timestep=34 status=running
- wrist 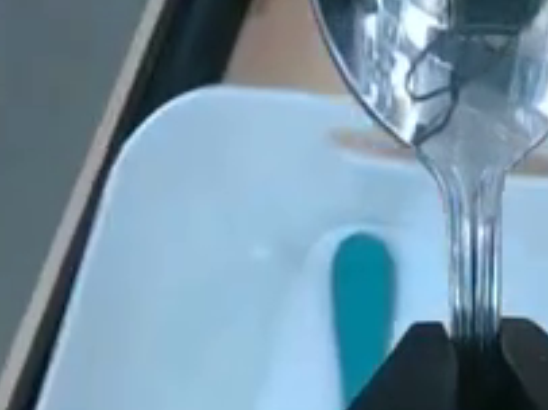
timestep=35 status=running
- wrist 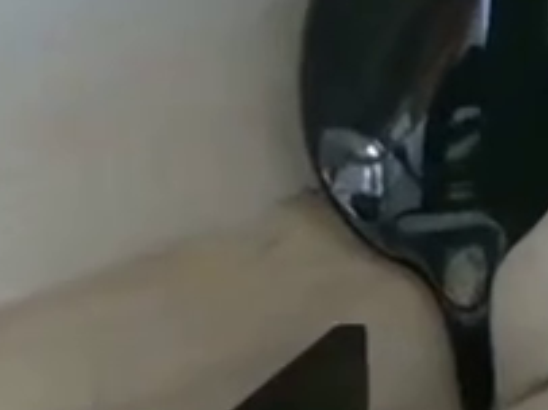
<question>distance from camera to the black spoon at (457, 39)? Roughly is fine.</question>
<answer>The camera is separated from the black spoon at (457, 39) by 10 cm.</answer>
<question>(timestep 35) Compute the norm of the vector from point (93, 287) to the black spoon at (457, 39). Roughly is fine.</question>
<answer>The distance of point (93, 287) from the black spoon at (457, 39) is about 5 cm.</answer>
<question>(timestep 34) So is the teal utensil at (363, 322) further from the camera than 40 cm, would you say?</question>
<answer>No.</answer>
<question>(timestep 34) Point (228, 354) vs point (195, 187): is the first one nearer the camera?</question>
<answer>No.</answer>
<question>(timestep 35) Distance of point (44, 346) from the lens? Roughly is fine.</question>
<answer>Point (44, 346) is at a depth of 11 cm.</answer>
